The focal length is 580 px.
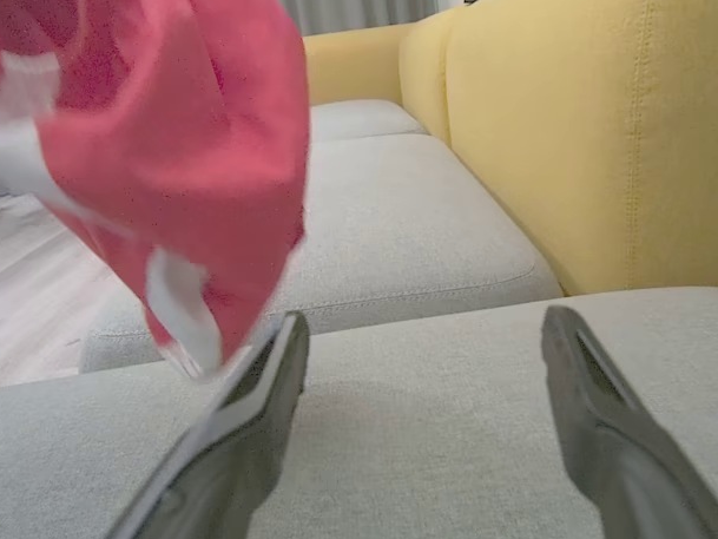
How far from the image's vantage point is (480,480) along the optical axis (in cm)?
27.9

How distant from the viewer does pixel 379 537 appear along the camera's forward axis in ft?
0.842

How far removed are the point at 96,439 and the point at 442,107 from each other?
1.499 m

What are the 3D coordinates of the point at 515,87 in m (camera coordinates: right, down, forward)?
(0.242, -0.281, 0.882)

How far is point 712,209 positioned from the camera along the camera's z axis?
0.562 m

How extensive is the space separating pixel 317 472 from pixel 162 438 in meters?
0.108

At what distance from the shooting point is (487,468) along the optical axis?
286 mm

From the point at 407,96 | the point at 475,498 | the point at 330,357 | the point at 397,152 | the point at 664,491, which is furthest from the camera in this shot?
the point at 407,96

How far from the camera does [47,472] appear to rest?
33.9 cm

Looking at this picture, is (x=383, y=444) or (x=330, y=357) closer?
(x=383, y=444)

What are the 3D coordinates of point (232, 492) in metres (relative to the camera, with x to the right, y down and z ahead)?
(-0.016, 0.029, 0.075)

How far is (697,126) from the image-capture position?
0.535 m

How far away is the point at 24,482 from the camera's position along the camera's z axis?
33.4cm

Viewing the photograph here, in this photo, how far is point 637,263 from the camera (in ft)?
1.976

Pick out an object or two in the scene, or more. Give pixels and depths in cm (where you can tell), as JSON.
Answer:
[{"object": "grey seat cushions", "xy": [393, 471], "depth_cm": 29.5}, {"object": "garment", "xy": [110, 106]}]

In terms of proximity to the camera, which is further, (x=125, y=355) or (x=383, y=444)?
(x=125, y=355)

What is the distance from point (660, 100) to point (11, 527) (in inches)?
23.55

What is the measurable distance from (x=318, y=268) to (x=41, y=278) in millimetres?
1683
